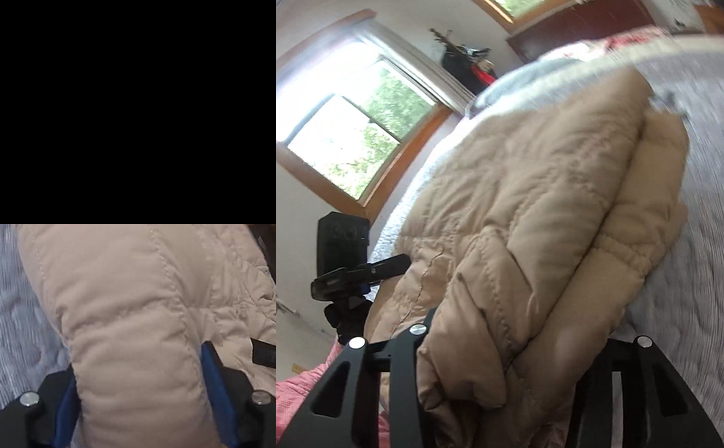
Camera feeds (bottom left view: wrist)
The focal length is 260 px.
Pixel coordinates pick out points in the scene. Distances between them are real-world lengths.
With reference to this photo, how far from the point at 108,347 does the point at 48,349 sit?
0.205 ft

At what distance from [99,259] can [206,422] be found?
0.267 ft

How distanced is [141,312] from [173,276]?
24 millimetres

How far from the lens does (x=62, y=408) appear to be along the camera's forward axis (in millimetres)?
88

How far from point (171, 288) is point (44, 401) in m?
0.07

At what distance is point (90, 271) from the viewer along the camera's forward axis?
105mm

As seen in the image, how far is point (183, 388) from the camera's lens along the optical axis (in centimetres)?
10.0

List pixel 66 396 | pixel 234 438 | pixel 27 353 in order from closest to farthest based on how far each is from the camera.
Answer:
pixel 234 438
pixel 66 396
pixel 27 353

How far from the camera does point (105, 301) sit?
0.337 ft

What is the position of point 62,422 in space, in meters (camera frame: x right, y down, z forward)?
(-0.026, 0.031, 0.083)

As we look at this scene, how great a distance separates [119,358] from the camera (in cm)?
10.0

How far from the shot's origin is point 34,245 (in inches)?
4.39

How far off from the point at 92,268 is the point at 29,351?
67 mm

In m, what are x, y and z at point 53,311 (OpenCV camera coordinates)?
(-0.037, -0.010, 0.109)

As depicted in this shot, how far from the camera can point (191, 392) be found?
100 millimetres

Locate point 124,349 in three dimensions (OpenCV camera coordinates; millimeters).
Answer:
(-5, 5, 101)

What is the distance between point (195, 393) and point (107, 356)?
0.124 feet

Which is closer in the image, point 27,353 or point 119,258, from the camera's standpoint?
point 119,258

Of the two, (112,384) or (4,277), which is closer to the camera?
(112,384)

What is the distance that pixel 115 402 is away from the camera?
10.0 cm

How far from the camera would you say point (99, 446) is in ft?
0.34

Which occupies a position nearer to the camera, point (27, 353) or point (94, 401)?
point (94, 401)

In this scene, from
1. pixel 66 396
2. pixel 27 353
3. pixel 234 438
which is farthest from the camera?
pixel 27 353
